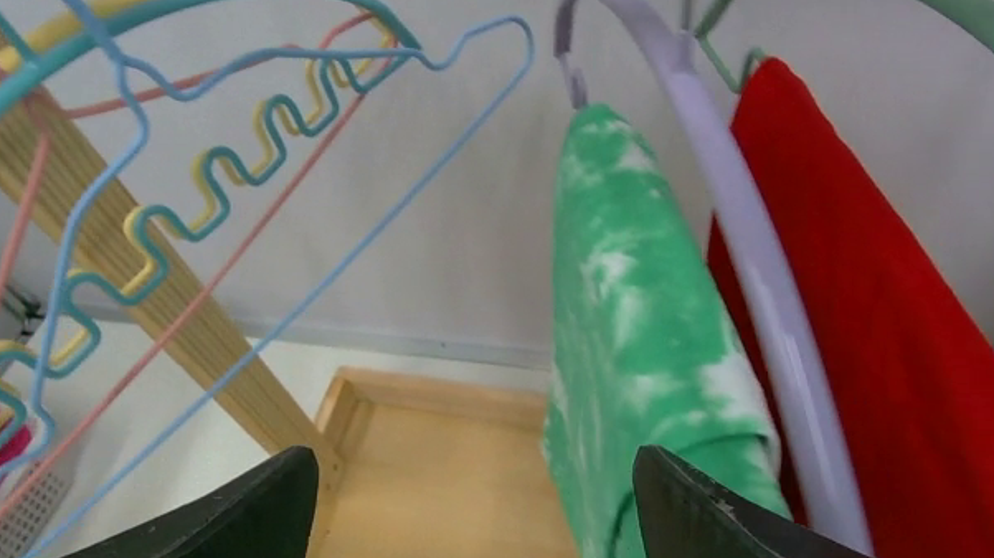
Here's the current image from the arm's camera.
> Looking at the image, how far left or right of the fingertips is the red cloth near (x=925, y=393)?
16.4 cm to the right
> Given the gripper's current pointing direction, how far ahead of the fingertips is the red cloth near (x=925, y=393)?
Roughly 6.4 cm
